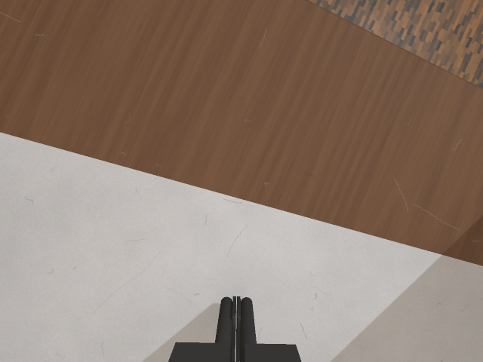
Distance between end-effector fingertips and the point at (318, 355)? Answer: About 41 mm.
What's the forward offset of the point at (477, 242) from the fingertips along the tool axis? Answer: 11 mm or so.
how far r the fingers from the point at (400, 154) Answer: The point at (400, 154) is 101 mm away.
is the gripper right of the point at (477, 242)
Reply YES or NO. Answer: NO
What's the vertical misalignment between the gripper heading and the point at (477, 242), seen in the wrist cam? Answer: I'd say 29 mm up.
